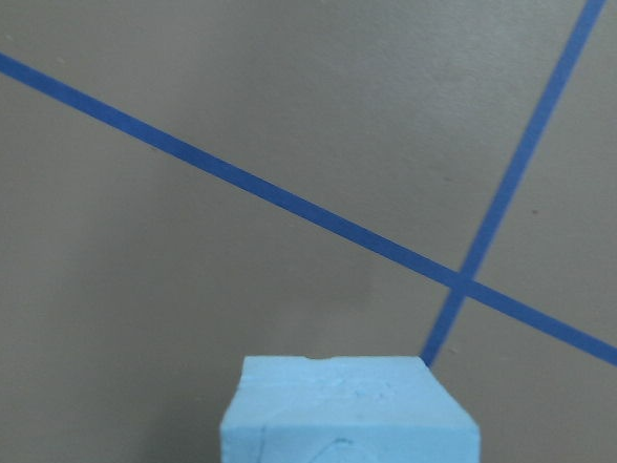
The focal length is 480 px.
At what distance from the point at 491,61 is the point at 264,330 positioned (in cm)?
20.4

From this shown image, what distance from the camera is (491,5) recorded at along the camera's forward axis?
0.925 feet

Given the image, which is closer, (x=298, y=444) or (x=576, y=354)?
(x=298, y=444)

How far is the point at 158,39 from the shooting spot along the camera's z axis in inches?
10.87

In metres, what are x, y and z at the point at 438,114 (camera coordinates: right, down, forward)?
(0.075, -0.067, 0.282)

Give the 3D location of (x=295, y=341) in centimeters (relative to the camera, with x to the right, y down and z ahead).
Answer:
(-0.8, 6.4, 28.2)

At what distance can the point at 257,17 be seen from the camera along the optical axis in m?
0.278

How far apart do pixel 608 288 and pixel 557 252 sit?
0.037 metres

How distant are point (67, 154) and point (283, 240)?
5.27 inches

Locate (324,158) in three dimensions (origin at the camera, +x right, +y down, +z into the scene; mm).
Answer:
(9, -43, 281)

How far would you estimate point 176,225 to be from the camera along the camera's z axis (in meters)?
0.279

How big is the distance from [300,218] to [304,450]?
16.3cm

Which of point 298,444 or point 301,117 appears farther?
point 301,117

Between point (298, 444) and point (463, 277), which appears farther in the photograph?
point (463, 277)

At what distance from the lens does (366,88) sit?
0.281 m

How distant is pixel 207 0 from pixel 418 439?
0.254 metres

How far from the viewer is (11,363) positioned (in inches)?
10.87

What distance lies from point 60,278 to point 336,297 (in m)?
0.160

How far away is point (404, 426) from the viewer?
0.433 ft

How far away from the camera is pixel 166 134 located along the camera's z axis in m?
0.277

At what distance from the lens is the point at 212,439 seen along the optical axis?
28.1 centimetres
